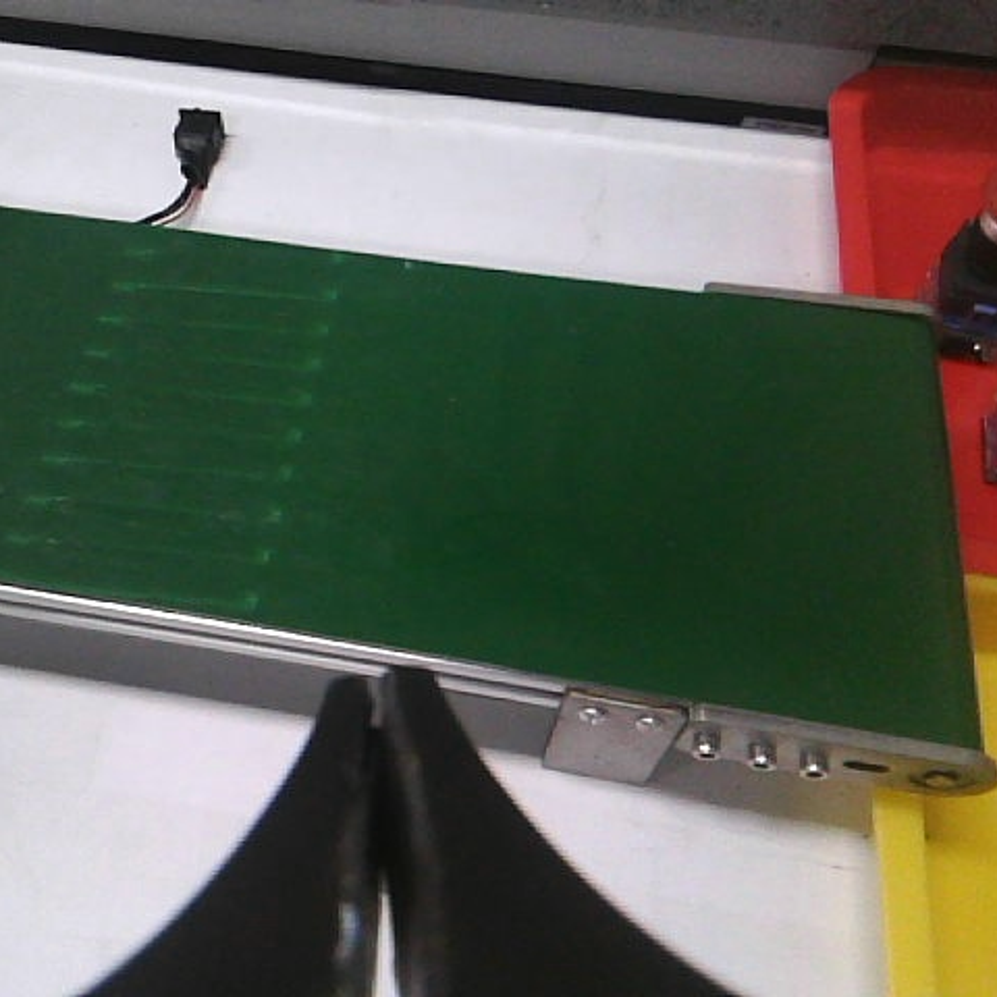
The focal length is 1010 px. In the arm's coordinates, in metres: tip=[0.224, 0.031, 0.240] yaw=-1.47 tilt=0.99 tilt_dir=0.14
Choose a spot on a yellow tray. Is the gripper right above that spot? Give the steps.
Yellow tray: at (971, 875)
Spot straight below the gripper: below the image
Offset right in the image ≈ 0.165 m
Offset up in the image ≈ 0.039 m
Image right, in the arm's axes = (cos(yaw), sin(yaw)) = (cos(-1.47), sin(-1.47)) = (0.101, -0.995)
Image up, in the arm's axes = (-sin(yaw), cos(yaw)) = (0.995, 0.101)
Move = offset right × image right + offset up × image up = 0.165 × (0.101, -0.995) + 0.039 × (0.995, 0.101) = (0.055, -0.160) m
Target = tip + move = (0.224, 0.031) + (0.055, -0.160) = (0.279, -0.129) m
Distance to move = √(0.055² + (-0.160)²) = 0.169 m
Lined up (within 0.02 m)? 0.169 ≥ 0.02, so no
